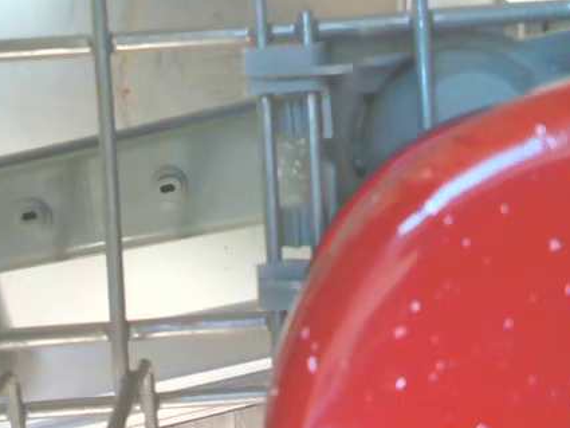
The surface at <373, 106> lies at roughly 17.3 centimeters from the camera.
From the look of it, the surface at <12, 338> is 15.8 centimeters from the camera.
From the look of it, the surface at <50, 199> is 19.9 centimeters from the camera.
The camera's distance to the surface at <443, 61> comes out to 16.8 centimeters.
The camera sees the surface at <95, 188> at a depth of 19.9 centimeters.
Looking at the surface at <158, 231> and the surface at <46, 55>, the one further back is the surface at <158, 231>.
